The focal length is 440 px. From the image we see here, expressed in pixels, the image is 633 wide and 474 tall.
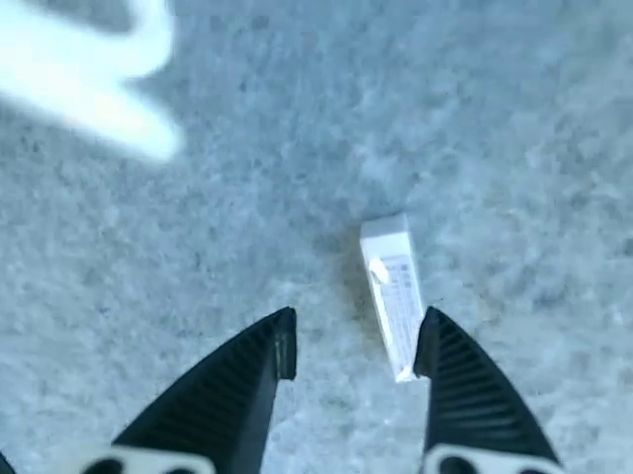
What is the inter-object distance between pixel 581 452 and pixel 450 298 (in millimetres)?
104

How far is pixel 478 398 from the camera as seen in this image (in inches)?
3.59

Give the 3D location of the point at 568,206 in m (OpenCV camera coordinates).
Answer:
(0.080, -0.010, 0.149)

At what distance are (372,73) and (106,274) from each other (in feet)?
0.394

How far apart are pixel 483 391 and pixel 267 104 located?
3.96 inches

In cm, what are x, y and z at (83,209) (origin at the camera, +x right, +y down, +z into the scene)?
(-8.6, -1.0, 15.7)

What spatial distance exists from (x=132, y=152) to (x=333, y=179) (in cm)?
6.7

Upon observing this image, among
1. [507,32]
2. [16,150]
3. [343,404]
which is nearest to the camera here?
[507,32]

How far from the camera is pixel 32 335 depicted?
0.596 feet

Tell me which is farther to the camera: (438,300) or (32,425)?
(32,425)

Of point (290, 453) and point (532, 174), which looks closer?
point (532, 174)

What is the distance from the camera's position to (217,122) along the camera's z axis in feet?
0.465

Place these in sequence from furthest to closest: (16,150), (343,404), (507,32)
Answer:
(343,404)
(16,150)
(507,32)

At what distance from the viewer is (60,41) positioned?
0.438 ft

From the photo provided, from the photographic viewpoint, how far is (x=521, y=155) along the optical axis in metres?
0.143

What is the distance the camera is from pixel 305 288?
16.7 centimetres

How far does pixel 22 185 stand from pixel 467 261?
0.517ft

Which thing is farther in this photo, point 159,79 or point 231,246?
point 231,246

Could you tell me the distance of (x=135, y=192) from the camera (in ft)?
0.503

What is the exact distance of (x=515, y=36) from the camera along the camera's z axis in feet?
0.418

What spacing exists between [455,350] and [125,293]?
0.126 metres

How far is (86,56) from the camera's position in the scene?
0.135 m

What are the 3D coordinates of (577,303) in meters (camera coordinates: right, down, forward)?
(0.092, 0.025, 0.165)
